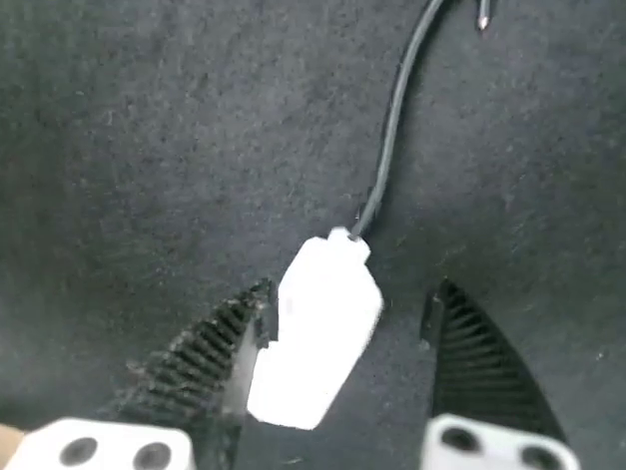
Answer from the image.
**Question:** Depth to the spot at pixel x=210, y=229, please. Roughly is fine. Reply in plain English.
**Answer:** The estimated depth of the spot at pixel x=210, y=229 from the camera is 14 cm.

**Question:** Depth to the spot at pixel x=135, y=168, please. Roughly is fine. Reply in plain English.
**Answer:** The estimated depth of the spot at pixel x=135, y=168 from the camera is 14 cm.

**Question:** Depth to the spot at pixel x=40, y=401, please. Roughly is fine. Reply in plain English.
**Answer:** The estimated depth of the spot at pixel x=40, y=401 from the camera is 18 cm.

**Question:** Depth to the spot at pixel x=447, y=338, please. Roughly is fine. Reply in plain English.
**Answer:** The estimated depth of the spot at pixel x=447, y=338 from the camera is 10 cm.

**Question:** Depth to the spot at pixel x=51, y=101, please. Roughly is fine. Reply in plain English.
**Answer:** The estimated depth of the spot at pixel x=51, y=101 from the camera is 13 cm.

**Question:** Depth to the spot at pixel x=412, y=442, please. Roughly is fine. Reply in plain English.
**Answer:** The estimated depth of the spot at pixel x=412, y=442 from the camera is 17 cm.

